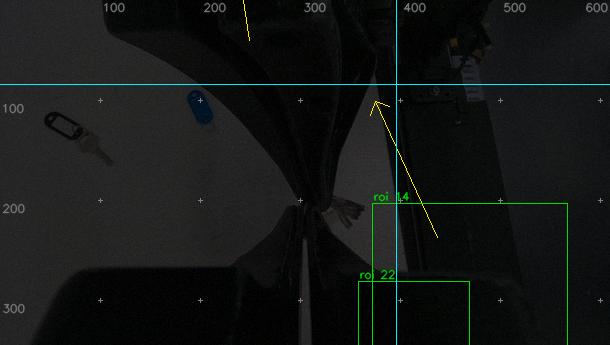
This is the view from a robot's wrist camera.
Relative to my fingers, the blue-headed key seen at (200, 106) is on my left.
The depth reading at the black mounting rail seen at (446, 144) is 17.1 in.
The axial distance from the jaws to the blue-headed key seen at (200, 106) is 9.5 in.
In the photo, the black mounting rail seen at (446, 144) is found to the right of the gripper.
